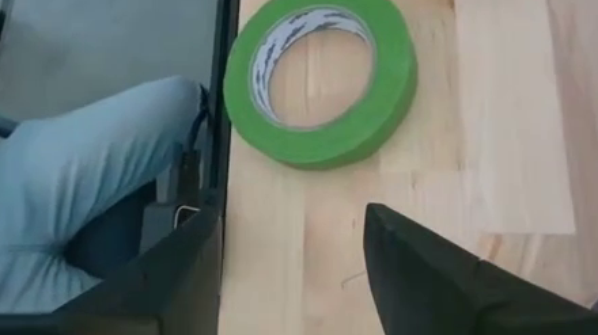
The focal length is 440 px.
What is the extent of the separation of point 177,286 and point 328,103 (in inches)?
9.17

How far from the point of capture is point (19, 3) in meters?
1.92

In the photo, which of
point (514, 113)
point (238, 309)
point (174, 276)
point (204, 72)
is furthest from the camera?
point (204, 72)

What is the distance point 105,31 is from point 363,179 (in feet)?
5.49

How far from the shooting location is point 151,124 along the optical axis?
690 millimetres

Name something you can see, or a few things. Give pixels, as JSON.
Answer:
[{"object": "black frame rail", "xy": [222, 50]}]

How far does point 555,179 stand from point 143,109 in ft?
1.97

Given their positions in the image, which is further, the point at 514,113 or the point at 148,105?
the point at 148,105

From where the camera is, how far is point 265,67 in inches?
11.78

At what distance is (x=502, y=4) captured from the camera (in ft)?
0.85

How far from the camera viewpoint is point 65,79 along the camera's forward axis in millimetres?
1670

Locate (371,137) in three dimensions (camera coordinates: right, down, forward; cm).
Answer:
(4.0, -1.7, 25.2)

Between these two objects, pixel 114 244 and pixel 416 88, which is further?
pixel 114 244

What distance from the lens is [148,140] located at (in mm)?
693

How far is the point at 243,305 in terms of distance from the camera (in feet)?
0.92

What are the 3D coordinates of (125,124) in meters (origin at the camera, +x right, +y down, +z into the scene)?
(-0.277, -0.069, 0.679)

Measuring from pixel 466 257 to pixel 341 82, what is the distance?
0.715ft

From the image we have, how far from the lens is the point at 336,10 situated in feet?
0.91
